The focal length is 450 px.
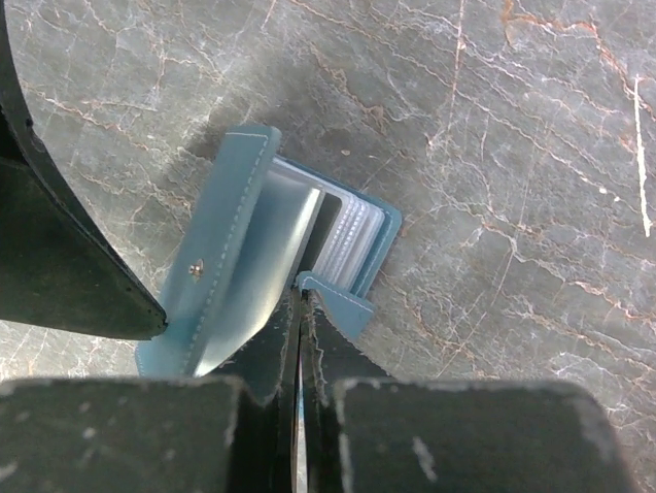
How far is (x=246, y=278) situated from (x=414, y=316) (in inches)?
3.37

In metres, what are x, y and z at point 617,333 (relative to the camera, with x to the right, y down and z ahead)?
(0.129, 0.039, 0.205)

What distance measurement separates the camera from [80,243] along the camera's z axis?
0.128 meters

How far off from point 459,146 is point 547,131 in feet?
0.126

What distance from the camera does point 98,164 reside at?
0.205m

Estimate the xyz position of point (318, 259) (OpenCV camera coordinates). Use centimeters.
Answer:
(-0.4, 0.5, 17.0)

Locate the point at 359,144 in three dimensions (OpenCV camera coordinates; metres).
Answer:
(0.014, -0.046, 0.202)

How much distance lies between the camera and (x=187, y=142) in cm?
20.4

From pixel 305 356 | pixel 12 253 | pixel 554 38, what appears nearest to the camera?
pixel 305 356

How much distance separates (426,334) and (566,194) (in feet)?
0.288

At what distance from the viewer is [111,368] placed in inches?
8.29

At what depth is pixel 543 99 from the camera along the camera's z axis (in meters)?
0.199

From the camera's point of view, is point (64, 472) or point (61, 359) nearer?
point (64, 472)

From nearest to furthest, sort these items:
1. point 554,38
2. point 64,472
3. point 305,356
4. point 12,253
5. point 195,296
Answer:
point 64,472
point 305,356
point 12,253
point 195,296
point 554,38

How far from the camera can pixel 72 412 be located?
0.102ft

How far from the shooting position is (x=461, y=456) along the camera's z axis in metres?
0.030

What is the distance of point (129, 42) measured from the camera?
0.202 m

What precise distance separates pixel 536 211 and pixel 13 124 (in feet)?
0.644

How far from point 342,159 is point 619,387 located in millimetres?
162

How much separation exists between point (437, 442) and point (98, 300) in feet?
0.459

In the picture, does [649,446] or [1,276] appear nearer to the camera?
[1,276]

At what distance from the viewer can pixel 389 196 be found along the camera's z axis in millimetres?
203

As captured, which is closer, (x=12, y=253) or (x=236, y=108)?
(x=12, y=253)
